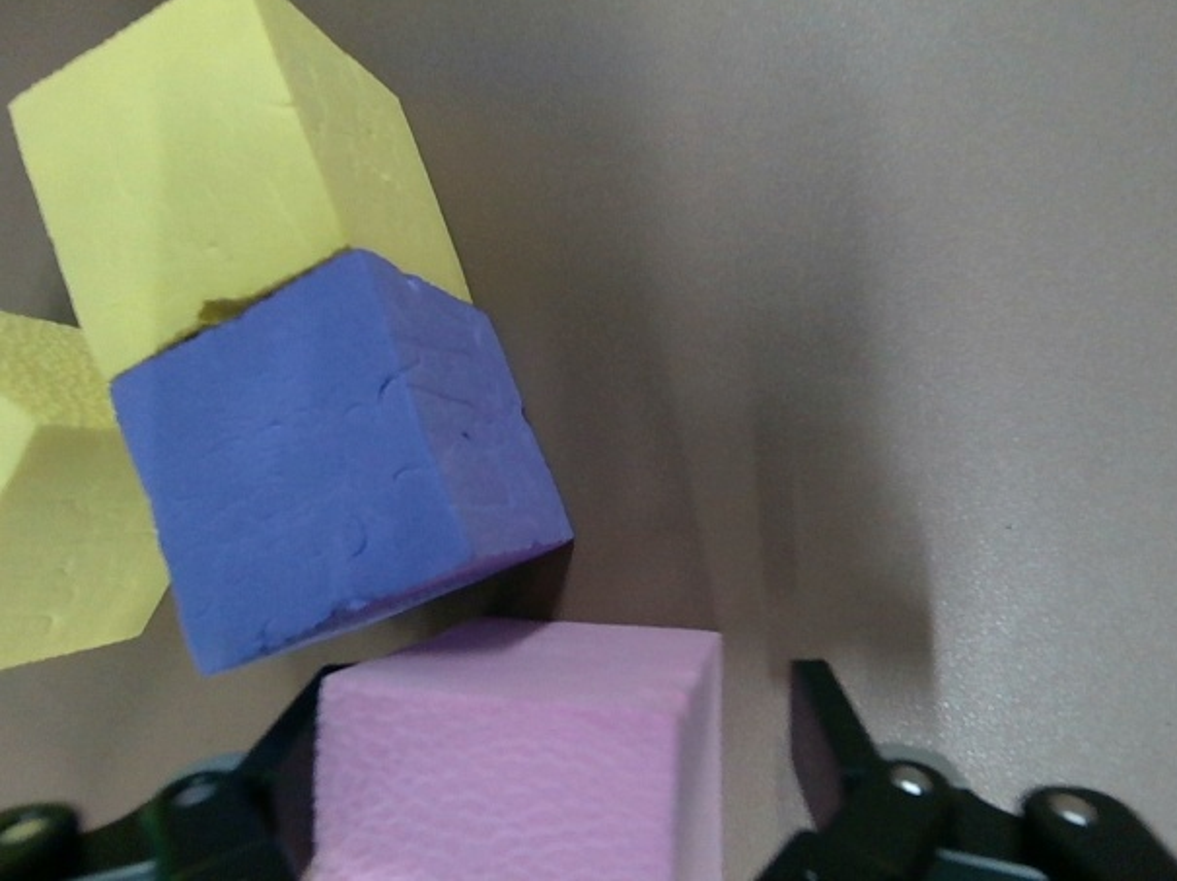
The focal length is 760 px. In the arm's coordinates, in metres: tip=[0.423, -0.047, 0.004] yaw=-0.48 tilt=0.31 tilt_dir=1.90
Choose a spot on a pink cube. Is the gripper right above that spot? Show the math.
Pink cube: at (514, 751)
Where the gripper would land: (577, 691)
Offset right in the picture ≈ 0.004 m
Offset up in the picture ≈ 0.005 m (measured in the arm's xy plane; from this camera angle, the point appears below the landing spot)
Picture right, in the arm's axes = (cos(yaw), sin(yaw)) = (cos(-0.48), sin(-0.48)) = (0.887, -0.462)
Picture up, in the arm's axes = (-sin(yaw), cos(yaw)) = (0.462, 0.887)
Move = offset right × picture right + offset up × picture up = 0.004 × (0.887, -0.462) + 0.005 × (0.462, 0.887) = (0.006, 0.003) m
New position = tip + move = (0.423, -0.047) + (0.006, 0.003) = (0.429, -0.044) m
Distance to move = √(0.006² + 0.003²) = 0.007 m
Lined up (within 0.02 m)? 0.007 < 0.02, so yes
